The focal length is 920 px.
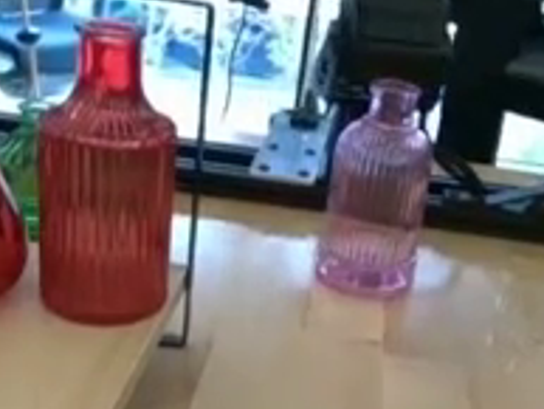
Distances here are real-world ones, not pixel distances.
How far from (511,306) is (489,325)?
0.04 m

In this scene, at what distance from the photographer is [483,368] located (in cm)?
49.9

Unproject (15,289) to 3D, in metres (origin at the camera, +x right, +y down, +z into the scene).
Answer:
(-0.120, 0.041, 0.434)

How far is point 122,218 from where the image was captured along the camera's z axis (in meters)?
0.40

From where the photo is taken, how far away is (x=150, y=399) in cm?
43.8

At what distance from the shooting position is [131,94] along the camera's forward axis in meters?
0.40

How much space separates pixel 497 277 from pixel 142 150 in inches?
12.41

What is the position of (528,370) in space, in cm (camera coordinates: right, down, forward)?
(14.5, 9.4, 50.1)

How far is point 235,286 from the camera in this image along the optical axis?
560 mm

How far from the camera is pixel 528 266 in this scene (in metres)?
0.64

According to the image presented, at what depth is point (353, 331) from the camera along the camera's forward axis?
521mm

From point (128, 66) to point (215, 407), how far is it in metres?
0.16

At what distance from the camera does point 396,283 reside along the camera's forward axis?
571 millimetres

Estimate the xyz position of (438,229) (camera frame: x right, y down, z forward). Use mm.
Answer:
(126, 20, 684)

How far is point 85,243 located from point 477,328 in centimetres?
25.5

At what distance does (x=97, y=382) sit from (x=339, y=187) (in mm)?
239

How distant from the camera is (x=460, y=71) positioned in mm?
1008

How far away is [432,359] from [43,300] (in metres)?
0.21
